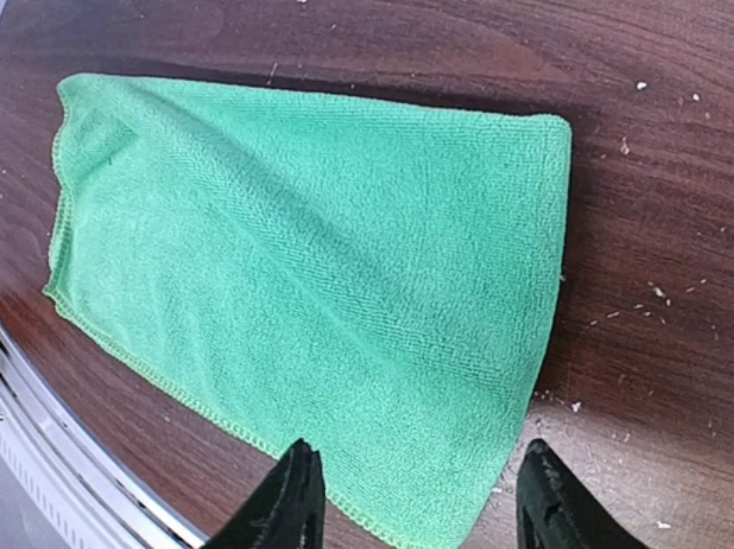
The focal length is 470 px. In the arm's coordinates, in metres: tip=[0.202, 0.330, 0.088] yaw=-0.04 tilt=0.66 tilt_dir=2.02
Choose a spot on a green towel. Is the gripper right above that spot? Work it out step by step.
Green towel: at (327, 269)
Where the gripper would land: (485, 396)
Error right in the picture ≈ -0.060 m
Error up in the picture ≈ 0.047 m
Picture right, in the arm's axes = (cos(yaw), sin(yaw)) = (cos(-0.04), sin(-0.04)) = (0.999, -0.040)
Picture up, in the arm's axes = (-sin(yaw), cos(yaw)) = (0.040, 0.999)
Move = error right * picture right + error up * picture up = -0.060 * (0.999, -0.040) + 0.047 * (0.040, 0.999) = (-0.058, 0.049) m
Goal = tip + move = (0.202, 0.330) + (-0.058, 0.049) = (0.144, 0.379) m
Distance to move = sqrt((-0.058)^2 + 0.049^2) = 0.076 m
Lined up (within 0.02 m)? 0.076 >= 0.02, so no
